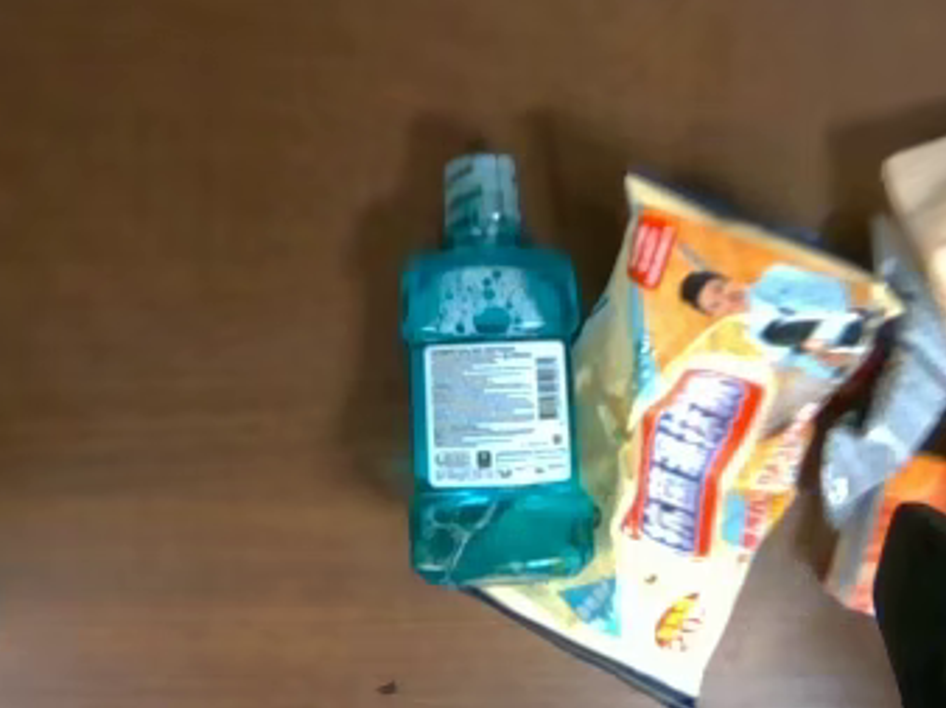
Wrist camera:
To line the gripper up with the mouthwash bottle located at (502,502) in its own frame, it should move 3 cm to the right and 18 cm down.
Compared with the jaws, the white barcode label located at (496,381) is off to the right.
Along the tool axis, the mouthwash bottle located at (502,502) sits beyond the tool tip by 21 cm.
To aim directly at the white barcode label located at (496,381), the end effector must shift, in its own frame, down.
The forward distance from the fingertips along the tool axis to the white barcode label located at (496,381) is 23 cm.
